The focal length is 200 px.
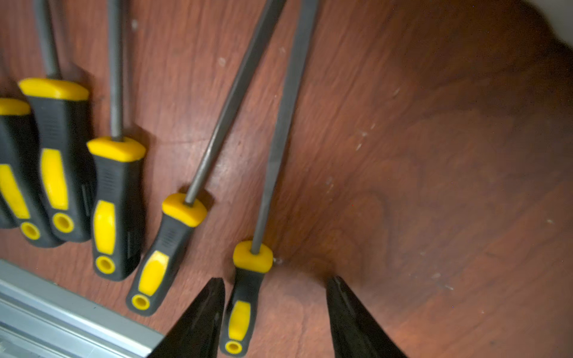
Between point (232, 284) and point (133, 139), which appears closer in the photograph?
point (133, 139)

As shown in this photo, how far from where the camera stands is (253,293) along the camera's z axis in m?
0.09

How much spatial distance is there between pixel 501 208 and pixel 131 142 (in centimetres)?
14.6

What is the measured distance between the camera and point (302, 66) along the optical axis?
0.07 meters

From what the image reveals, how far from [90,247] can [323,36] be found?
13.8 centimetres

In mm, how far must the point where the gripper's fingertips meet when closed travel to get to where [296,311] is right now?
20

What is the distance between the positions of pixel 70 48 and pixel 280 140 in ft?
0.26

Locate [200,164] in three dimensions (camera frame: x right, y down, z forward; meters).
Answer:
(-0.031, -0.005, 0.079)

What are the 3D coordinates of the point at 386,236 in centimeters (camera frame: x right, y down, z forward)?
(4.6, 2.4, 8.7)

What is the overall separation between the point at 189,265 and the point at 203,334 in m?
0.04

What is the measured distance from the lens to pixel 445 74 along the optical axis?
0.214 ft

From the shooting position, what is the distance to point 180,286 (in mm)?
106

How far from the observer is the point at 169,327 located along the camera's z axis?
0.12 metres

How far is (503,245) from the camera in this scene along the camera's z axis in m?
0.08

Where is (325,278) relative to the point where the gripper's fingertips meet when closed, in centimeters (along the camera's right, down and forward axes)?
(2.2, -0.5, 0.2)

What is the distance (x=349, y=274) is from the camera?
0.312ft

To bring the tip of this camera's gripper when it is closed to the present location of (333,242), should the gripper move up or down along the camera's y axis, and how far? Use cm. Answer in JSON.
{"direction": "up", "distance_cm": 2.3}

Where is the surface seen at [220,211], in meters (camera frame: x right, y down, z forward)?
(-0.026, 0.014, 0.088)

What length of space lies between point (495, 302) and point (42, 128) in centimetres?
20.1

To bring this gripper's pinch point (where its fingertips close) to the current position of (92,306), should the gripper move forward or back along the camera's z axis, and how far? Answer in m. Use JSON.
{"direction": "forward", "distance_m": 0.024}

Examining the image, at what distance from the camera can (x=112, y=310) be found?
0.12m

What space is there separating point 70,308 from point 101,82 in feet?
0.43

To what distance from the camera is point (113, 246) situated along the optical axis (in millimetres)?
85

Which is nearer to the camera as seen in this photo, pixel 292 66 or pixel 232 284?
pixel 292 66
